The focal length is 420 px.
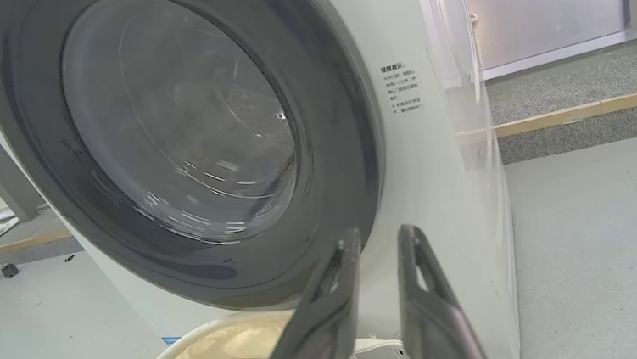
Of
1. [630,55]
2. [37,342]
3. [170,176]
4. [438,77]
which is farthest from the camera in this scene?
[37,342]

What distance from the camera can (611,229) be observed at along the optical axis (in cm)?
71.9

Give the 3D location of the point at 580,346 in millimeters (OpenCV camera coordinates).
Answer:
(382, 247, 560)

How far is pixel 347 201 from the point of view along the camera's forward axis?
0.43m

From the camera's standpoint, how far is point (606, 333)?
0.56 meters

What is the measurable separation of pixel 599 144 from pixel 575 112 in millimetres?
112

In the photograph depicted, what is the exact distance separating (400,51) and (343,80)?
60mm

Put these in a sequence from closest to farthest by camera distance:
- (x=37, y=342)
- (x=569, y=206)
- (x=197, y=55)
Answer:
(x=197, y=55), (x=569, y=206), (x=37, y=342)

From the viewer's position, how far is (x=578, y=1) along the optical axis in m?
1.04

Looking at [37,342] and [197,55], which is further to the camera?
[37,342]

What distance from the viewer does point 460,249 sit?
460 mm

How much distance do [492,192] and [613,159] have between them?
53.3cm

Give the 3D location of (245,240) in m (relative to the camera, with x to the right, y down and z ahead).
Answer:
(-0.092, 0.078, 0.549)

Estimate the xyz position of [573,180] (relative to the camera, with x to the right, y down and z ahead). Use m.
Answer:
(0.578, 0.002, 0.878)

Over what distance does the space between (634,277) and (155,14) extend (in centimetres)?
77.9

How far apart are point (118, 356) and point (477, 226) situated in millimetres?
1014

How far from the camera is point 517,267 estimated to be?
2.421 feet

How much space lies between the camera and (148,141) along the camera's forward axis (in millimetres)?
593

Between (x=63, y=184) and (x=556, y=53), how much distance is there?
3.917 ft

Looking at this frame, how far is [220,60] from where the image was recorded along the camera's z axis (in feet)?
1.57

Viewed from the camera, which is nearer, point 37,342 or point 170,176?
point 170,176

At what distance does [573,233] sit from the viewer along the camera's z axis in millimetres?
749

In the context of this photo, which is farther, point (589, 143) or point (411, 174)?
point (589, 143)
